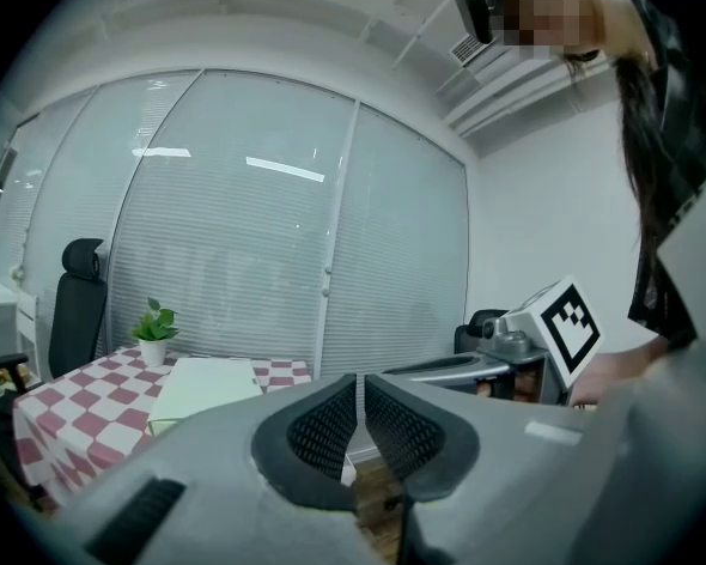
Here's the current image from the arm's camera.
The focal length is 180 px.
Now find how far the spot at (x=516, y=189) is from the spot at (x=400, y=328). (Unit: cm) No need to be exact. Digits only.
157
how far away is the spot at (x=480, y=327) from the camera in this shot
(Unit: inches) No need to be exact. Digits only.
37
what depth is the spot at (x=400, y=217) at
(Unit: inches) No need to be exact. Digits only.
42
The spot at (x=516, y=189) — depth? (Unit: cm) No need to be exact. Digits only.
113
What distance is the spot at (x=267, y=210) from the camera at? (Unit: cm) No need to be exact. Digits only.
78
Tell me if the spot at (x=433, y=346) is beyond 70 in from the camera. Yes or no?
No
